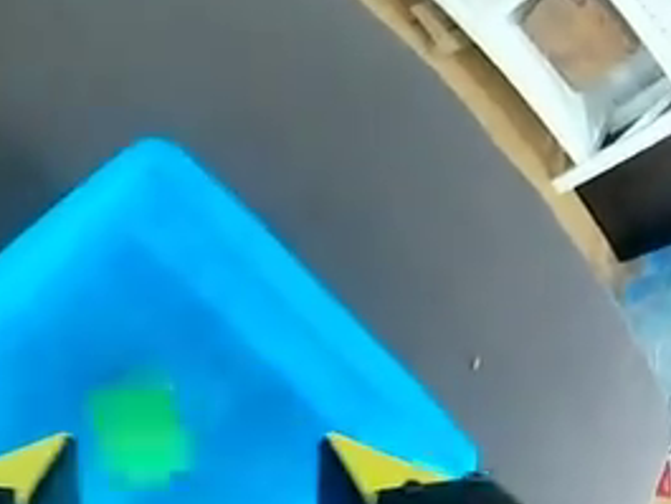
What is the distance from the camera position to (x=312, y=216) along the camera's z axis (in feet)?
0.869

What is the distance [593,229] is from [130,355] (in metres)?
1.597

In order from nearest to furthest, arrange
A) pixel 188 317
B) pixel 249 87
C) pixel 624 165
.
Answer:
pixel 188 317
pixel 249 87
pixel 624 165

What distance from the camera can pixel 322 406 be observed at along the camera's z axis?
0.752 feet

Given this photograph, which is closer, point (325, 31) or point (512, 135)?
point (325, 31)

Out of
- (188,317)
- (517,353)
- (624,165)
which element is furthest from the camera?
(624,165)

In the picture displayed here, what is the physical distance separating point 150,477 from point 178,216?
10.7 cm

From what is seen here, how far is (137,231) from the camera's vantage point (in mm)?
211

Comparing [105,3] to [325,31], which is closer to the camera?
[105,3]

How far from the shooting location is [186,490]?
0.200 m

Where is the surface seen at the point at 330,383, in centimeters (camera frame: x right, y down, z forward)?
(-0.1, 5.3, 21.2)

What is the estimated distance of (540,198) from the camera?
0.344 m

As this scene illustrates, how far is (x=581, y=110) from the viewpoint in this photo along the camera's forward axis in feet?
4.683

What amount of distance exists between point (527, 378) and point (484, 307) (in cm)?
5.2

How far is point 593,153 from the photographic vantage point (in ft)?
4.603

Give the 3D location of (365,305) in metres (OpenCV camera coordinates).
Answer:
(0.015, 0.026, 0.264)

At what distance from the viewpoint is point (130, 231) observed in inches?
8.35

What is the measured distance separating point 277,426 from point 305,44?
21.0cm

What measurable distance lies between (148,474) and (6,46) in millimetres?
219

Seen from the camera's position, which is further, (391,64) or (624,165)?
(624,165)

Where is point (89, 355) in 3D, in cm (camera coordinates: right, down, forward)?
(-9.7, 4.3, 19.7)

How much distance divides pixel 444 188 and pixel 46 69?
0.226 m

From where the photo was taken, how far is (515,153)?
1.455 meters
